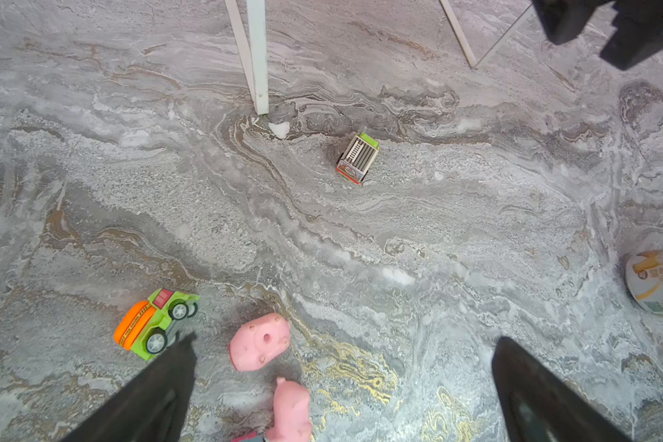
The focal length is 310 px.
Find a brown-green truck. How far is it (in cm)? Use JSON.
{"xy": [357, 159], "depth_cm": 28.3}
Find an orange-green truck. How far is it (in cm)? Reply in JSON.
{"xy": [156, 323], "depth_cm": 21.8}
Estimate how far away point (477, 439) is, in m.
0.27
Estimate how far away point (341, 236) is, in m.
0.29
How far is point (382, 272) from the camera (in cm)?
29.3
